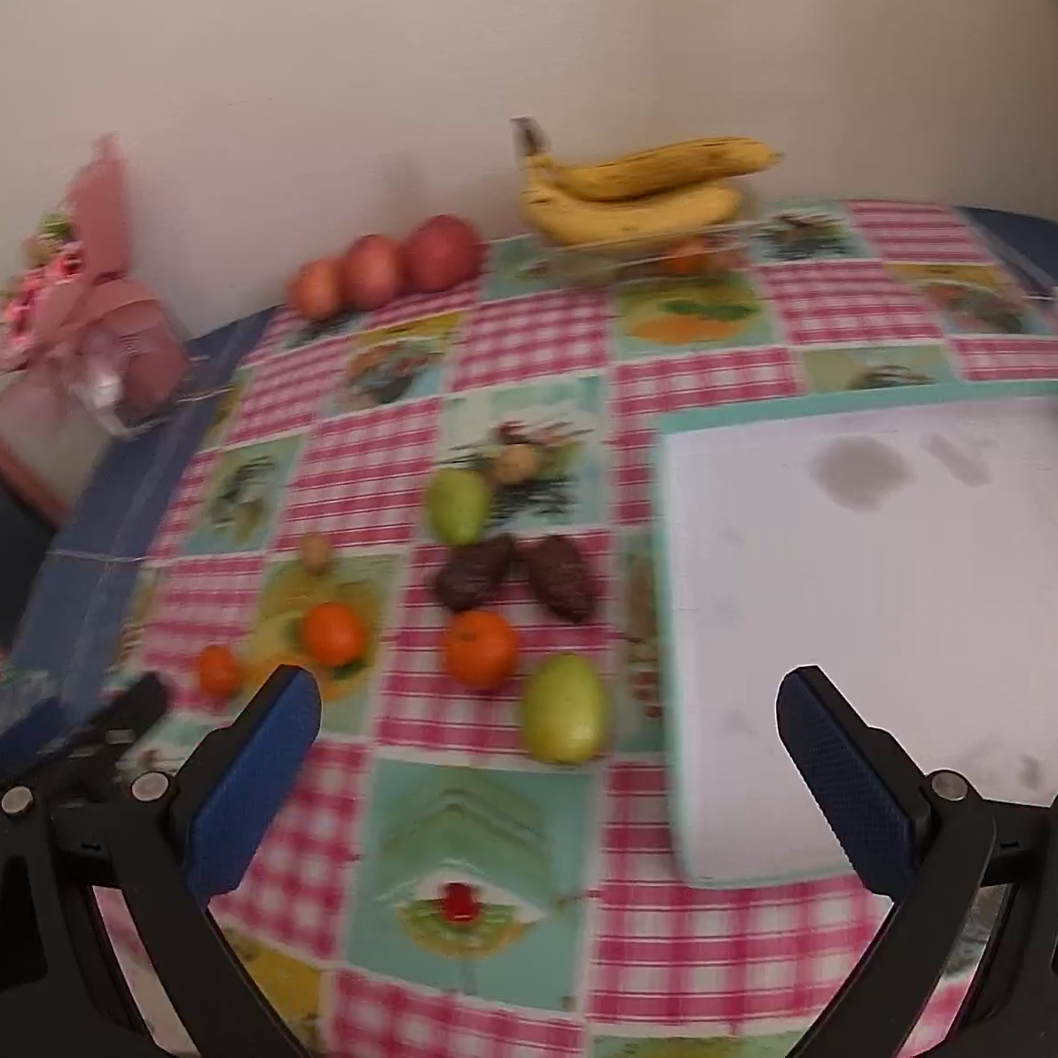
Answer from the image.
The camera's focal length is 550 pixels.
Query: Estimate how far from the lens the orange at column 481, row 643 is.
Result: 24.3 centimeters.
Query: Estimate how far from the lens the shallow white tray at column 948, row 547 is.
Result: 22.6 centimeters.
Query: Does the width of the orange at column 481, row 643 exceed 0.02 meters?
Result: Yes.
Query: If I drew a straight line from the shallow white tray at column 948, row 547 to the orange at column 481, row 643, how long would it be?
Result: 24.2 centimeters.
